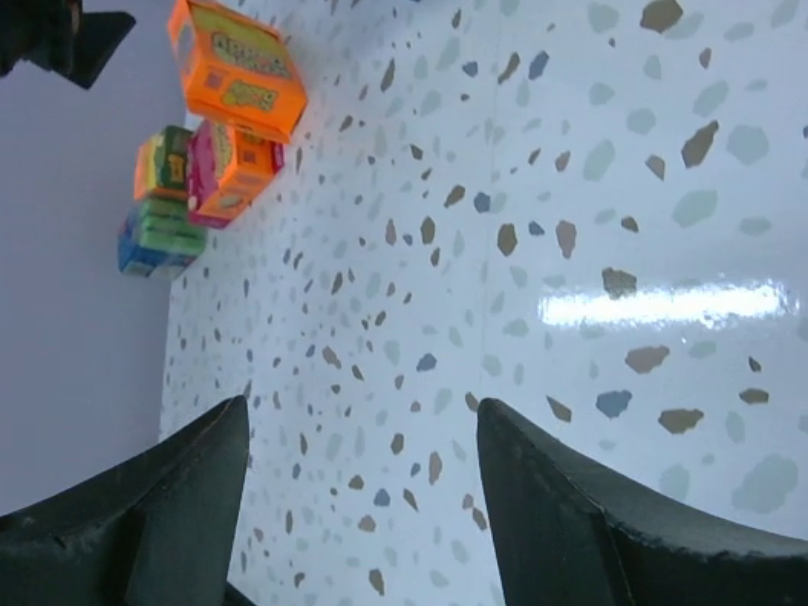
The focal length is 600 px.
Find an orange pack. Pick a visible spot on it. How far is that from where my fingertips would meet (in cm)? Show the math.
Where the fingertips would meet: at (361, 409), depth ~ 14.9 cm
Orange pack: at (241, 81), depth ~ 51.9 cm
Forward = object depth - fingertip depth = 51.9 - 14.9 = 37.0 cm
Right of the fingertips ~ -10.8 cm
Down from the fingertips ~ -23.9 cm
Total distance = sqrt(forward**2 + right**2 + down**2) = sqrt(37.0**2 + (-10.8)**2 + (-23.9)**2) = 45.4 cm
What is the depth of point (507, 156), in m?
0.35
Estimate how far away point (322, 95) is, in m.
0.53
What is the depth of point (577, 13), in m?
0.32
